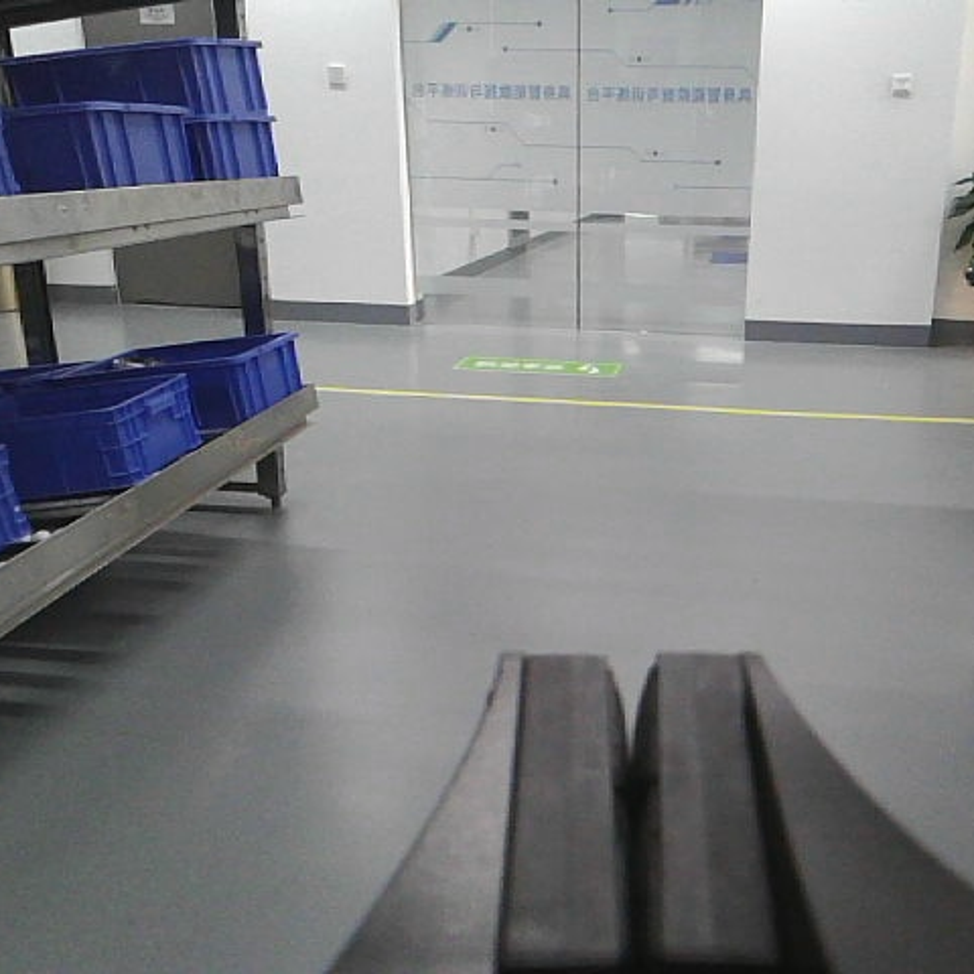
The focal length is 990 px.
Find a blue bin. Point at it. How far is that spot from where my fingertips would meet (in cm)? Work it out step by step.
Where the fingertips would meet: at (632, 702), depth ≈ 12.0 cm
Blue bin: at (88, 143), depth ≈ 175.0 cm
Forward = object depth - fingertip depth = 175.0 - 12.0 = 163.0 cm
Right of the fingertips ≈ -95.2 cm
Down from the fingertips ≈ -57.8 cm
Distance = sqrt(forward^2 + right^2 + down^2) = sqrt(163.0^2 + (-95.2)^2 + (-57.8)^2) = 197.4 cm
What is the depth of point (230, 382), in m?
2.271
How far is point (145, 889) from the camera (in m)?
1.203
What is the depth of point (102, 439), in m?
1.889
